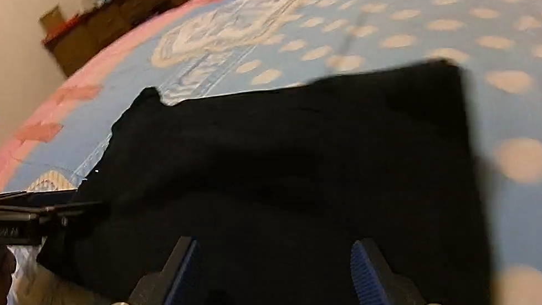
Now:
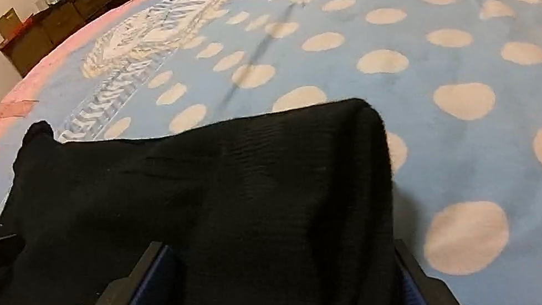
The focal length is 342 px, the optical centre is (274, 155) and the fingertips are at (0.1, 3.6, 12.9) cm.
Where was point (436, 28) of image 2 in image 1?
[485, 34]
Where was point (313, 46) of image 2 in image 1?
[390, 44]
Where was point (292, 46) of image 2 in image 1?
[372, 44]
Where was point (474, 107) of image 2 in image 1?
[516, 85]
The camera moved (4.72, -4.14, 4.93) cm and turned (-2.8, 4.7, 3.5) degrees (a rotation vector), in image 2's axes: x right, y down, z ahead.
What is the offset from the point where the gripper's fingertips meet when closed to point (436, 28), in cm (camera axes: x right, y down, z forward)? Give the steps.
Match in image 1: (485, 34)
Lens distortion: too large to triangulate
Estimated depth: about 20.2 cm
Right of the camera: about 11.1 cm
Down from the camera: about -8.7 cm
Offset = (right, down, depth) - fingertips = (11.1, -8.7, 20.2) - (0.1, 3.6, 12.9) = (11.0, -12.3, 7.3) cm
If I closed now, would that point be between the fingertips? no
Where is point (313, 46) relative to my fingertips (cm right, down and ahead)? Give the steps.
Match in image 1: (390, 44)
Lens distortion: too large to triangulate
Estimated depth: about 23.8 cm
Right of the camera: about 2.9 cm
Down from the camera: about -8.0 cm
Offset = (right, down, depth) - fingertips = (2.9, -8.0, 23.8) - (0.1, 3.6, 12.9) = (2.8, -11.6, 10.9) cm
If I closed now, would that point be between the fingertips? no
